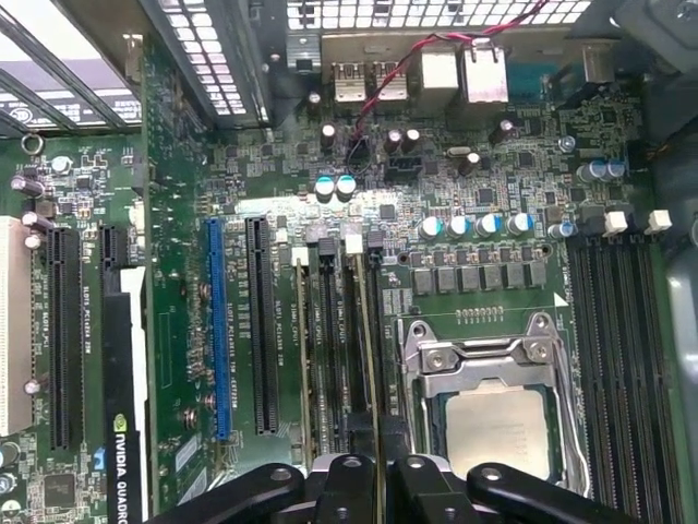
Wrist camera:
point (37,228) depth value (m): 0.178
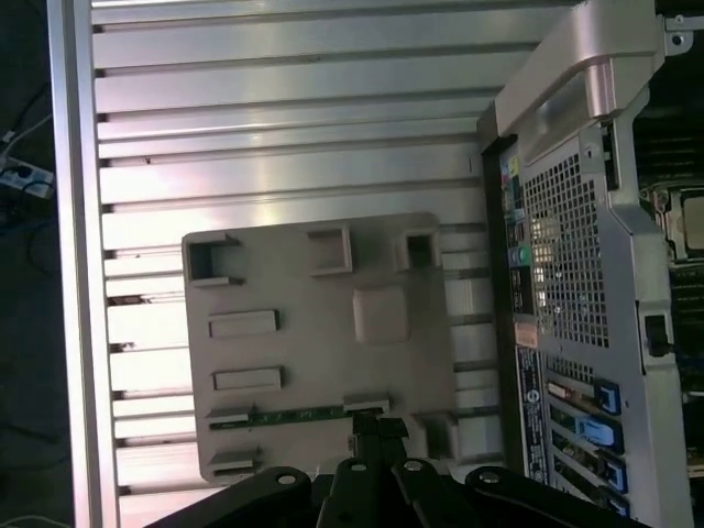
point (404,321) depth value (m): 0.363
